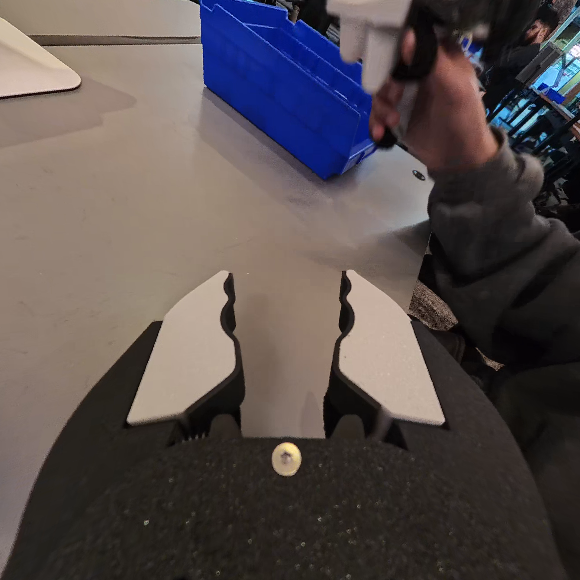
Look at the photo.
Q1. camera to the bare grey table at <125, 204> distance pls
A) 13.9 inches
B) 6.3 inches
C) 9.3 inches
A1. C

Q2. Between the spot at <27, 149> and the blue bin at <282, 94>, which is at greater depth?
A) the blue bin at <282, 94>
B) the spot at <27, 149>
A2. A

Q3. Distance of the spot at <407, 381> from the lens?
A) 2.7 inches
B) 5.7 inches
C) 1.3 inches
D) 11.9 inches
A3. A

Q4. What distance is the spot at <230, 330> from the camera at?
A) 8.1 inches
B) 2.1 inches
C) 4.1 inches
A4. C

